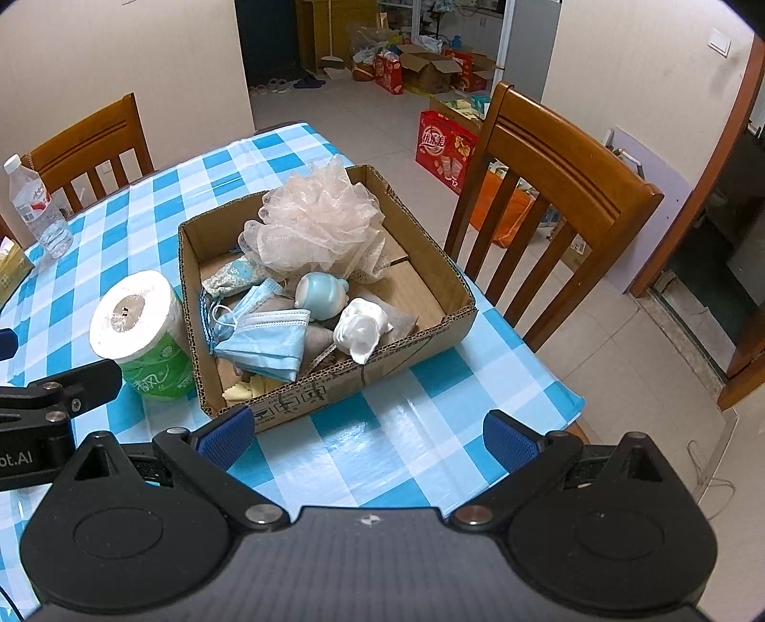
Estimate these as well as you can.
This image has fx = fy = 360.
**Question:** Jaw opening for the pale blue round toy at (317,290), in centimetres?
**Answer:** 4.9 cm

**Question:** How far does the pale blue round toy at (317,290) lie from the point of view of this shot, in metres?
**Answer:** 0.319 m

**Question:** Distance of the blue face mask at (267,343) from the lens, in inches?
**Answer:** 10.8 in

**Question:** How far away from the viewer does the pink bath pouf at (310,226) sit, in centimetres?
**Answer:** 30.8 cm

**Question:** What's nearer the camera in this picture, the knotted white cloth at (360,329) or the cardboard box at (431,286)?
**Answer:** The knotted white cloth

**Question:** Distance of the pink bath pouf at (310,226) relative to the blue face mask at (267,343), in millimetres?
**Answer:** 112 mm

